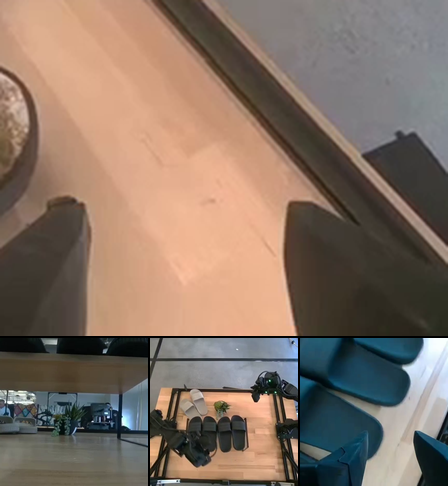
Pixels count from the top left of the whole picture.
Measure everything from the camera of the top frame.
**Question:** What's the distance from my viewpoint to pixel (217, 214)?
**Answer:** around 41.0 cm

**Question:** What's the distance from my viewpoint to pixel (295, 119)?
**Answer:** around 43.4 cm

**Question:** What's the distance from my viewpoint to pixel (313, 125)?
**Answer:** around 42.8 cm

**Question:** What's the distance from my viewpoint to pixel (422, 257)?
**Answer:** around 39.4 cm

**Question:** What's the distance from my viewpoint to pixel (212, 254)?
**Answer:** around 39.8 cm

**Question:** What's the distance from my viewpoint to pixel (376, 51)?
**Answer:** around 159.5 cm

